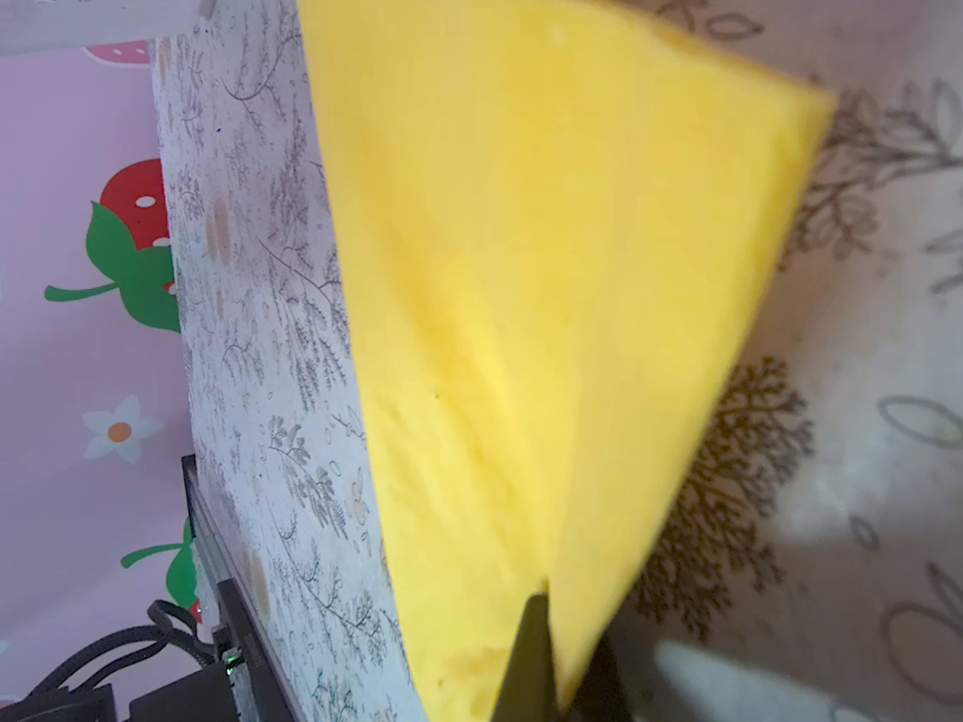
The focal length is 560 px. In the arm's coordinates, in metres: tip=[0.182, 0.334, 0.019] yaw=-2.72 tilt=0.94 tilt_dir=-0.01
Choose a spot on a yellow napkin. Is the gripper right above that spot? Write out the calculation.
Yellow napkin: pixel (520, 81)
Spot straight below the gripper: (590, 612)
Error right in the picture ≈ 0.009 m (measured in the arm's xy plane; from this camera angle, the point appears left of the landing spot)
Error up in the picture ≈ 0.079 m
Picture right, in the arm's axes = (cos(yaw), sin(yaw)) = (cos(-2.72), sin(-2.72)) = (-0.912, -0.409)
Picture up, in the arm's axes = (-sin(yaw), cos(yaw)) = (0.409, -0.912)
Move = error right × picture right + error up × picture up = 0.009 × (-0.912, -0.409) + 0.079 × (0.409, -0.912) = (0.024, -0.076) m
New position = tip + move = (0.182, 0.334) + (0.024, -0.076) = (0.206, 0.258) m
Distance to move = √(0.024² + (-0.076)²) = 0.080 m
Lined up (within 0.02 m)? 0.080 ≥ 0.02, so no
